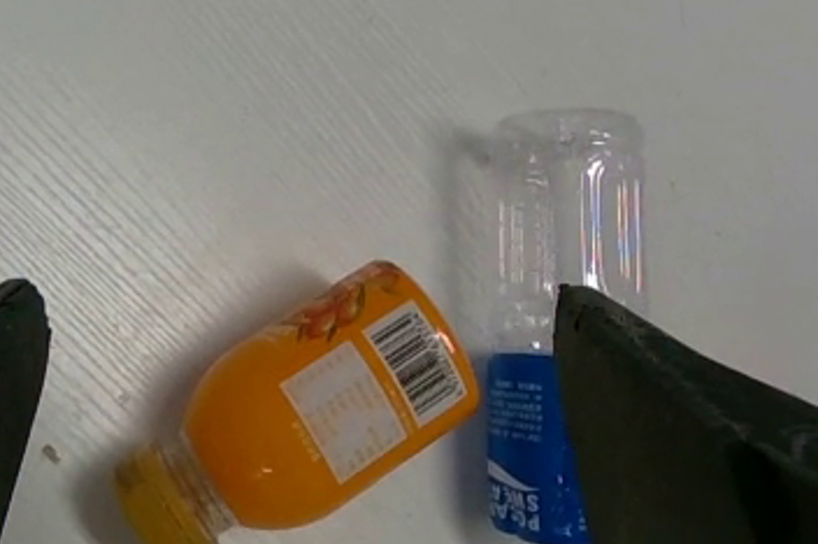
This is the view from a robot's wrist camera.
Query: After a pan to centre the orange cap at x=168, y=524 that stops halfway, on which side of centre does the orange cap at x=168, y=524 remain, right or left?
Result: left
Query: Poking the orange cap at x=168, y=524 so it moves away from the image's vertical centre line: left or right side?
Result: right
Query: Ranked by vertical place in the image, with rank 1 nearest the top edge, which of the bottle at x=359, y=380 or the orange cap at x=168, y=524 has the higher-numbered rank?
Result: the orange cap
